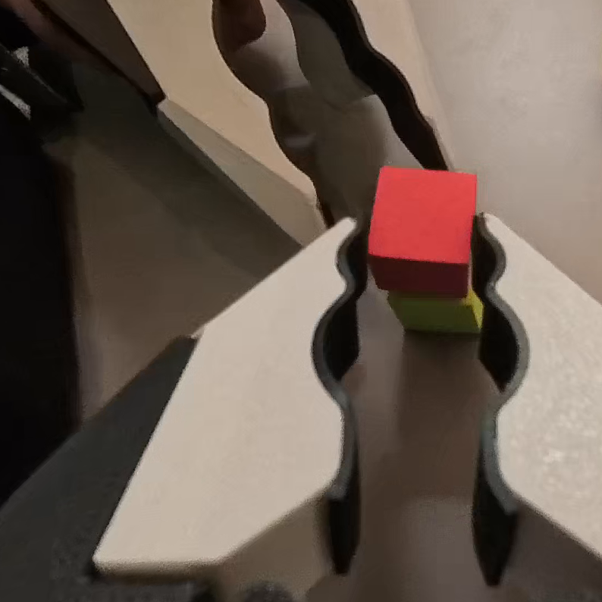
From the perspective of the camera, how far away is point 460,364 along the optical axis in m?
0.185

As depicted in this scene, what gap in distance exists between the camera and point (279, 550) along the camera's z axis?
0.228 ft

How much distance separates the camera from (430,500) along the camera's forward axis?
0.572ft

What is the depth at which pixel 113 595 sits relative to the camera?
0.067 metres

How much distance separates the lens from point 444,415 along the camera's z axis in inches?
7.14

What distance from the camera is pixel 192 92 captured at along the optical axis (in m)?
0.162
